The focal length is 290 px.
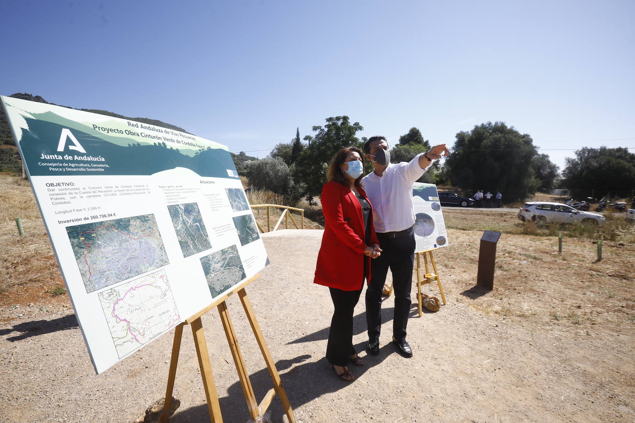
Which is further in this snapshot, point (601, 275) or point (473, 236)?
point (473, 236)

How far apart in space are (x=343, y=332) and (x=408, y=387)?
0.77 meters

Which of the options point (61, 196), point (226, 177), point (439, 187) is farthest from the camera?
point (439, 187)

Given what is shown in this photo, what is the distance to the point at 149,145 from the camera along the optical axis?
1.59 metres

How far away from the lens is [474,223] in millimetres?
14320

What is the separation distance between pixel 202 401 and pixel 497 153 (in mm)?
32412

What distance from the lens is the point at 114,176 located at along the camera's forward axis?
1371 millimetres

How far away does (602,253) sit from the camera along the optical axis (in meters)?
7.40

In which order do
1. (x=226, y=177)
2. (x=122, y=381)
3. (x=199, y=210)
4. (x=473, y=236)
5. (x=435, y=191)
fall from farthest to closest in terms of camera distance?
(x=473, y=236), (x=435, y=191), (x=122, y=381), (x=226, y=177), (x=199, y=210)

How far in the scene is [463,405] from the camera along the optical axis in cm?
232

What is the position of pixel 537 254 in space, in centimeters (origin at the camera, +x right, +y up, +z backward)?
(565, -111, -736)

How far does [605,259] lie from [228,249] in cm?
894

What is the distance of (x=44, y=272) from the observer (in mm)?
4961

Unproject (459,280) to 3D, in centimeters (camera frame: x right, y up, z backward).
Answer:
(275, -135, -554)

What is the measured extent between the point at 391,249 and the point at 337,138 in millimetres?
16096

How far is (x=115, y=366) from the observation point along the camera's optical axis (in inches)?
112

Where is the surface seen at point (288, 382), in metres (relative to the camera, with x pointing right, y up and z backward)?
(-0.26, -1.54, -2.58)

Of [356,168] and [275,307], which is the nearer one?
[356,168]

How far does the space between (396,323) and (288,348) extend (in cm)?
120

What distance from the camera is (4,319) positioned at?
3615 millimetres

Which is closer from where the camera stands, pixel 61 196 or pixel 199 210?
pixel 61 196

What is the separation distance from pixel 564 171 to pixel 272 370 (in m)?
39.7

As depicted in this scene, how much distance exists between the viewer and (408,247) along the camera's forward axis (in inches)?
107
